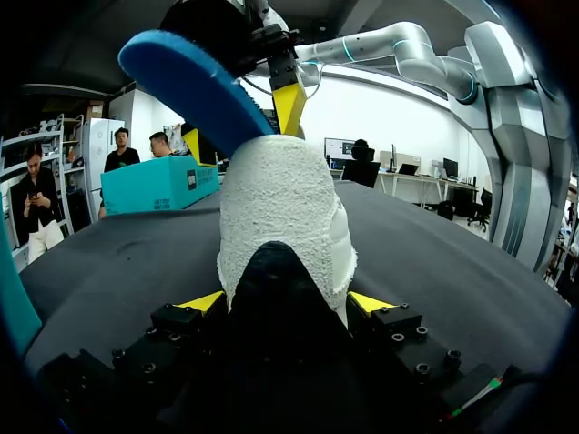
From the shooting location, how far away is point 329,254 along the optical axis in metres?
0.082

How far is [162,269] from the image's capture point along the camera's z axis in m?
0.180

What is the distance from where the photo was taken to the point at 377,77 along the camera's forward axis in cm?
240.6

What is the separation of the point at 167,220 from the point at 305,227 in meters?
0.387

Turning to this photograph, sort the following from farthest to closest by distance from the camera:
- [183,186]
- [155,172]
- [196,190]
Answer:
1. [196,190]
2. [183,186]
3. [155,172]

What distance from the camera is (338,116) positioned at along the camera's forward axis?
9.617ft

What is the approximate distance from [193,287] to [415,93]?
4.271 metres

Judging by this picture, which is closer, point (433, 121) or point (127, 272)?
point (127, 272)

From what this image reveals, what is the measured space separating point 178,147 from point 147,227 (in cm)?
342.0

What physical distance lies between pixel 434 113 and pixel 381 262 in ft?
15.396

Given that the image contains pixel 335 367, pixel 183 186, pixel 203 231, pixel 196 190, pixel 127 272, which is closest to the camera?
pixel 335 367

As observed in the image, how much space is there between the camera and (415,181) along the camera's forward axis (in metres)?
3.263

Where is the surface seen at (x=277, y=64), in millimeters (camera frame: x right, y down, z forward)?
(-11, -138, 133)

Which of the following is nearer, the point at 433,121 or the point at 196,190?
the point at 196,190

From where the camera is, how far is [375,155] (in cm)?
313.5

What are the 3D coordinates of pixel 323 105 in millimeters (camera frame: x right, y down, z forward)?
(587, -1926, 2870)

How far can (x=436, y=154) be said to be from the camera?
3118 millimetres

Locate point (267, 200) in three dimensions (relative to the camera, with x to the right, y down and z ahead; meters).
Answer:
(-0.009, -0.007, 0.079)

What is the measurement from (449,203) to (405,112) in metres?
1.944

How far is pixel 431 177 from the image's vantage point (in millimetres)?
2864

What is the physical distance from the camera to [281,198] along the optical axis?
7.8cm

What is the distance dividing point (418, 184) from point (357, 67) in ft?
8.363

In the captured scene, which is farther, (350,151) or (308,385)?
(350,151)
